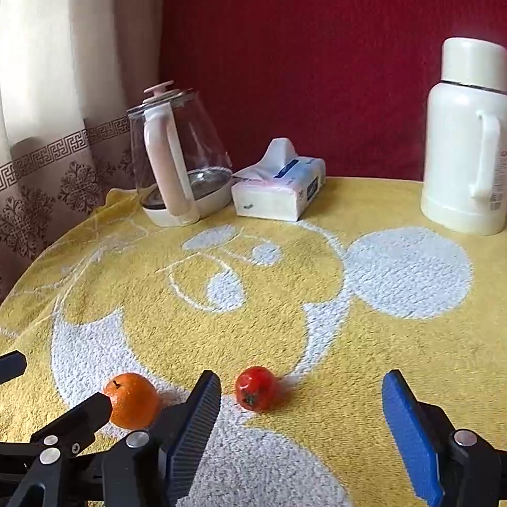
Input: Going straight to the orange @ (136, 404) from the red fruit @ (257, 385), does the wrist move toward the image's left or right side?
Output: Left
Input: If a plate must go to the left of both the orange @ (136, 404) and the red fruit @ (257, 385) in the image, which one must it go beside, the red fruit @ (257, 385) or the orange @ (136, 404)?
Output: The orange
